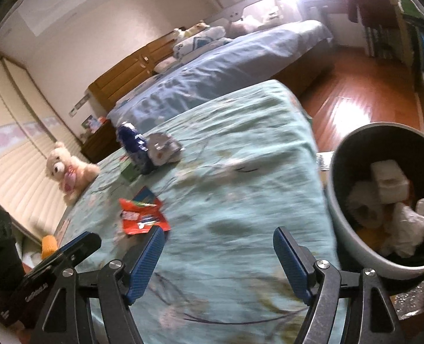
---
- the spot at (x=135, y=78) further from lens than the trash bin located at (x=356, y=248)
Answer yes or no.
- yes
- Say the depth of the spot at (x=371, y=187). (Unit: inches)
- Maybe 7.5 inches.
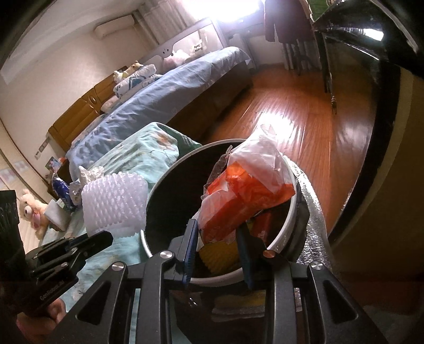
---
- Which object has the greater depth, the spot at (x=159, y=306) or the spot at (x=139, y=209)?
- The spot at (x=139, y=209) is further away.
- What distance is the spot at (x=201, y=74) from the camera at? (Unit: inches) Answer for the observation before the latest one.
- Looks like 25.8 inches.
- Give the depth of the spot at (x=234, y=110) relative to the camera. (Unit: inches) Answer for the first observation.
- Maybe 12.6 inches.
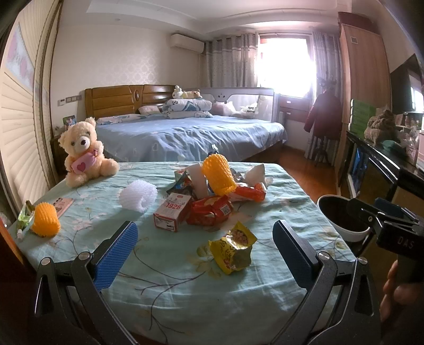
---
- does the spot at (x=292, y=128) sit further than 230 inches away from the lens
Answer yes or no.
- no
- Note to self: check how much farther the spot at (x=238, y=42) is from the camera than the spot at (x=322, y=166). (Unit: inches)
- Something like 17.6 inches.
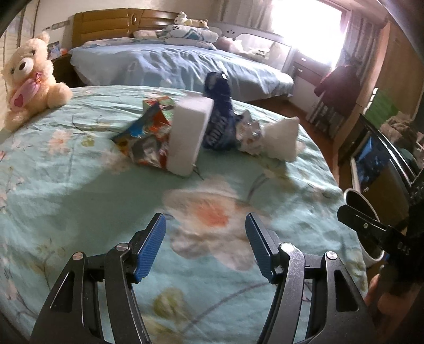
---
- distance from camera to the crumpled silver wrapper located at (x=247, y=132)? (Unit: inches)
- Approximately 8.4 inches.
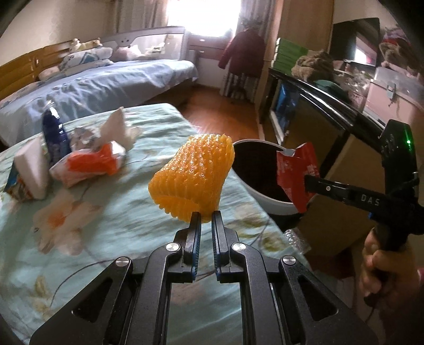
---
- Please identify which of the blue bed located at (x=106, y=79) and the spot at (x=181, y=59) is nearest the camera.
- It looks like the blue bed located at (x=106, y=79) is nearer.
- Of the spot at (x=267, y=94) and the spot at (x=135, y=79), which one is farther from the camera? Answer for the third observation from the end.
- It would be the spot at (x=135, y=79).
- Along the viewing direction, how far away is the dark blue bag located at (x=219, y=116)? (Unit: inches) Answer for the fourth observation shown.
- Depth: 7.6 inches.
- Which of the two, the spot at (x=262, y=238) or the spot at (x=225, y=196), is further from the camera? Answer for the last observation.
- The spot at (x=225, y=196), I'd say.
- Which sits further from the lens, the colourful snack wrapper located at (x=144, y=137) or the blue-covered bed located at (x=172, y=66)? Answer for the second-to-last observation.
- The blue-covered bed is more distant.
